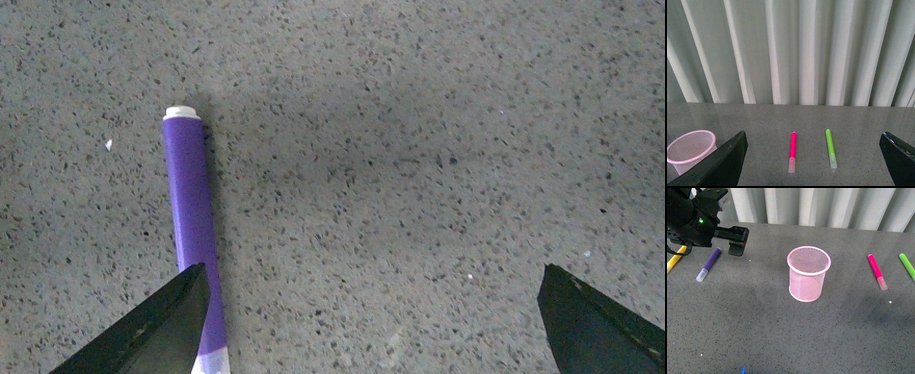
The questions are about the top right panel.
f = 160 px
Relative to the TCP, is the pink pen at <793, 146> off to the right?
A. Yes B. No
B
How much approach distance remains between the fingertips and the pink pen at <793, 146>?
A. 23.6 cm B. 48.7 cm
A
